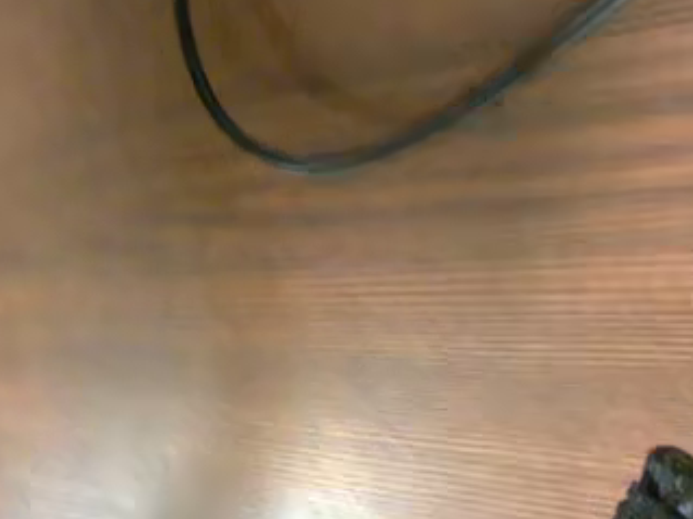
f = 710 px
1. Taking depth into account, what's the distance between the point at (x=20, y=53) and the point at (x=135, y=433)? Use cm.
15.9
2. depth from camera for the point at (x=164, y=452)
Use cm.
26.6
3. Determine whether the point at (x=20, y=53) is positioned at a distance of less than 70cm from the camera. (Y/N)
Y
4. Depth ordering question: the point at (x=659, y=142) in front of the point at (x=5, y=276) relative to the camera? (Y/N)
Y
